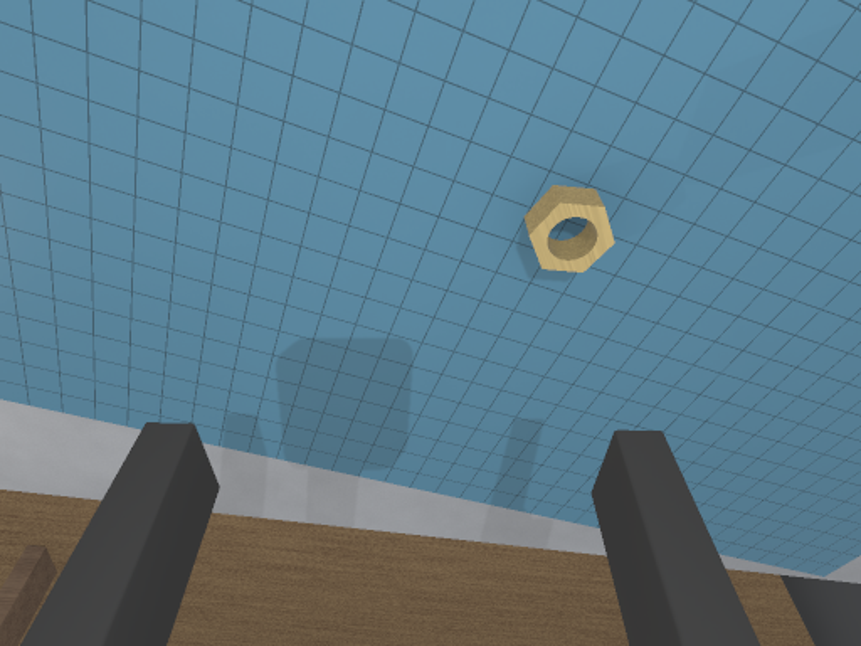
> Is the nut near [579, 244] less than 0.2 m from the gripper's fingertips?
Yes.
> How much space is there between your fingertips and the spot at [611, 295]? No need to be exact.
Approx. 0.08 m.
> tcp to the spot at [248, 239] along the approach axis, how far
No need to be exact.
Approx. 0.06 m.
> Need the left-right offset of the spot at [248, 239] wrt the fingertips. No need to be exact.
0.05 m left.
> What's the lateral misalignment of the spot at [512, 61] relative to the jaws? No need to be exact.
0.02 m right.
